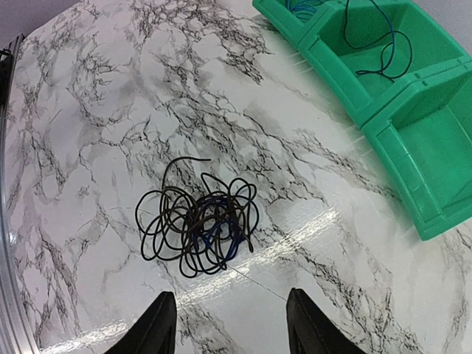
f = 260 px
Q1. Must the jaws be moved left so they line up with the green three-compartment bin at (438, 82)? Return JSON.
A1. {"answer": false}

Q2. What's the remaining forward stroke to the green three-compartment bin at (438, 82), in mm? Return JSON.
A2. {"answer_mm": 124}

